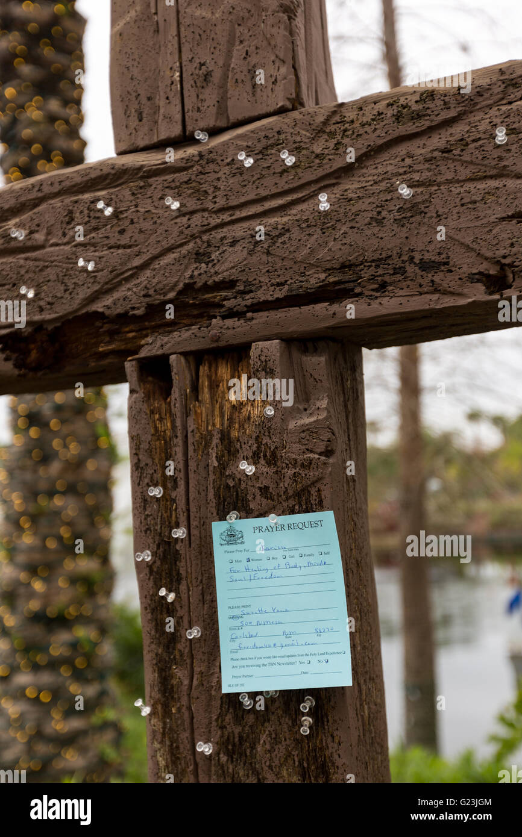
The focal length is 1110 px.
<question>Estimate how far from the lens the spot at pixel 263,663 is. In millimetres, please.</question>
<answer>895</answer>
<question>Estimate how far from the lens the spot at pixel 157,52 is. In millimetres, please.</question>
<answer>987</answer>
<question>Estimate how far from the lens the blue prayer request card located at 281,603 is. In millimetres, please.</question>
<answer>902</answer>
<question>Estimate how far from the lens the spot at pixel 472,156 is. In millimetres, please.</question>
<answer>863</answer>
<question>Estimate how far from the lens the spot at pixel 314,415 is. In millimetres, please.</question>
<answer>909</answer>
